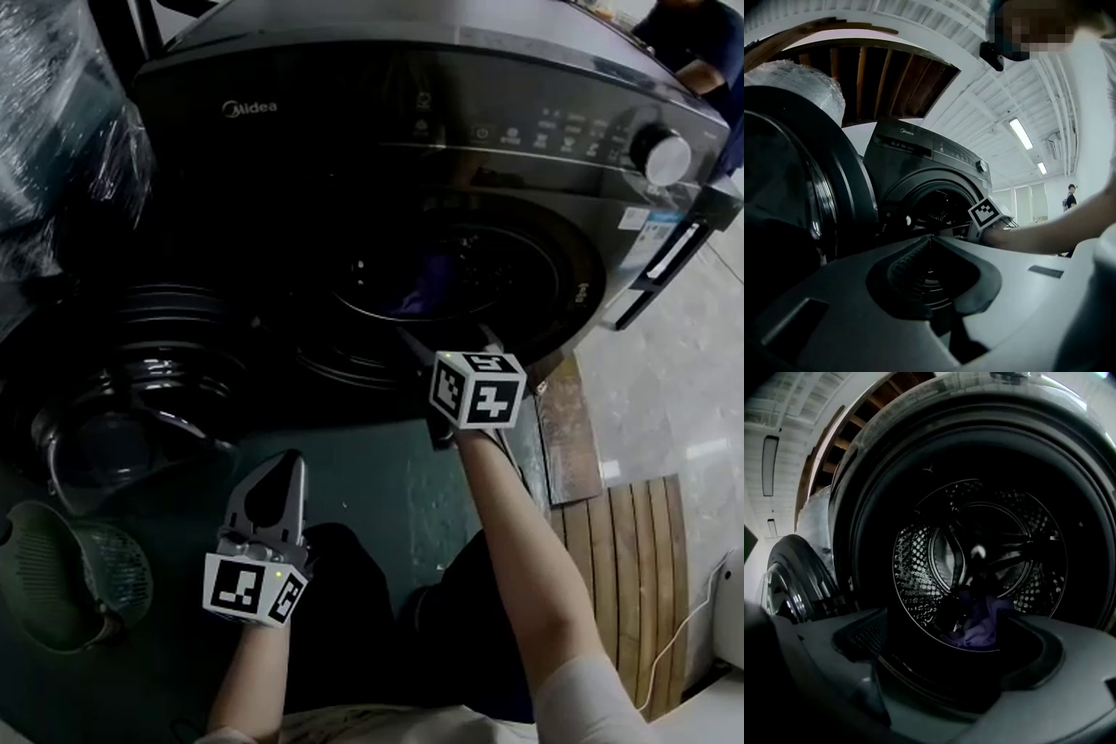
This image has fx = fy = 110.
- If you measured straight from the perforated drum at (x=922, y=569) to the purple garment at (x=983, y=622) with a ruler, what would you get (centimetres)? Number only.
= 37.4
- Say the depth of the perforated drum at (x=922, y=569). Answer in centimetres. Number only.
= 55.2
- I need to know: is point (x=1016, y=562) nearer the camera than the purple garment at (x=983, y=622) is?
= no
- Farther one, point (x=1016, y=596) or point (x=883, y=472)?
= point (x=1016, y=596)
- Now find how far point (x=906, y=569) is from point (x=1016, y=596). Answer in centimetres. Number only.
= 51.1
- Depth ordering question: point (x=920, y=456) in front of point (x=906, y=569) relative to the camera?
= yes
- Which is the more distant of point (x=969, y=619) and point (x=900, y=466)?
= point (x=969, y=619)
- Checking: how far is point (x=920, y=456) from point (x=900, y=466) (centimetres)? Number only.
= 2.7
